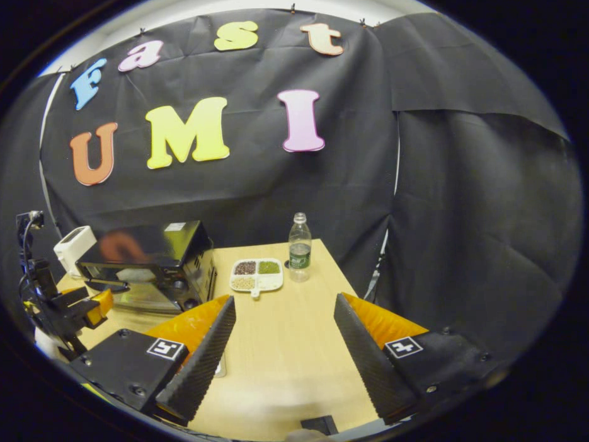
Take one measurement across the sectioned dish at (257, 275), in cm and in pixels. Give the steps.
True size ~ 15.8 cm
Edge pixels: (230, 277), (283, 277)
Size in pixels = 283 - 230 = 53 px
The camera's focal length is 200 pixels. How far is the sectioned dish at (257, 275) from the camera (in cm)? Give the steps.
Depth = focal length * true size / size in pixels = 200 * 15.8 / 53 = 59.6 cm
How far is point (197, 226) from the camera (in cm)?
51.6
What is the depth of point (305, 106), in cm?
66.8
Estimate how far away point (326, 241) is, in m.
0.911
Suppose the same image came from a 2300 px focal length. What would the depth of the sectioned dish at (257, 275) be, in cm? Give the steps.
Depth = focal length * true size / size in pixels = 2300 * 15.8 / 53 = 685.7 cm
